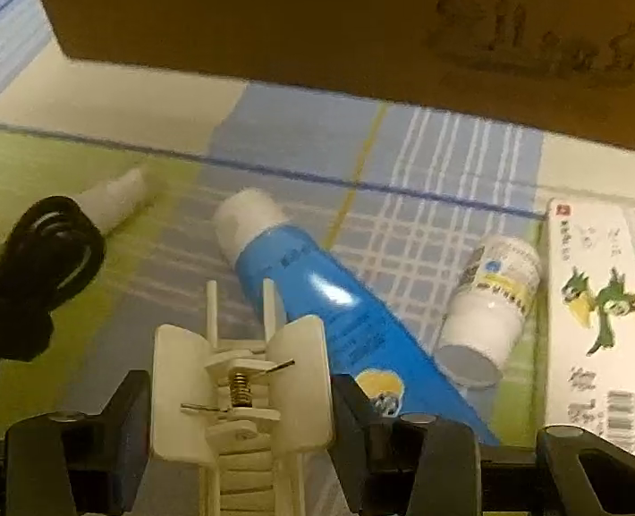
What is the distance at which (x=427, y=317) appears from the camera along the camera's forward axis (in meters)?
0.238

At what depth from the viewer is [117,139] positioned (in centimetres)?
31.3

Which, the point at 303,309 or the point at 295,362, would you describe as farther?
the point at 303,309

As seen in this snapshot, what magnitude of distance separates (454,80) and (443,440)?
8.77 inches

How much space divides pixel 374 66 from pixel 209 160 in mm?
86

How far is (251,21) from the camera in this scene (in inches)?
11.65

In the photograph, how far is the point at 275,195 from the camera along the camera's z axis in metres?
0.282

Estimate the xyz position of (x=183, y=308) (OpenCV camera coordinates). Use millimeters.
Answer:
(-50, 20, 250)

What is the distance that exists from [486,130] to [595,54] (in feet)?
0.211

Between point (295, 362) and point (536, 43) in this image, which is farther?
point (536, 43)

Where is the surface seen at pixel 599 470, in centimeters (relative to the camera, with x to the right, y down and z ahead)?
(3.9, 2.9, 8.3)

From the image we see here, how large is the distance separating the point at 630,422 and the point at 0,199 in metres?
0.283

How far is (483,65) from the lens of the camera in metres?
0.272

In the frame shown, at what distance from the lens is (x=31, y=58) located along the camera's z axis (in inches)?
14.53

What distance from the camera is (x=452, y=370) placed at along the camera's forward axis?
21.7 cm

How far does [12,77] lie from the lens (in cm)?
35.9

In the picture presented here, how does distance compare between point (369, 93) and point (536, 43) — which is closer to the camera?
point (536, 43)

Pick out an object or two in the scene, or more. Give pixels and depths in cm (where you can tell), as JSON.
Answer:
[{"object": "white pill bottle", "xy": [493, 308], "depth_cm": 21.0}, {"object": "white plastic clip", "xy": [241, 388], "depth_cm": 13.4}, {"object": "blue tube", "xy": [331, 316]}, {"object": "white carton", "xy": [599, 316], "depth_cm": 20.2}]
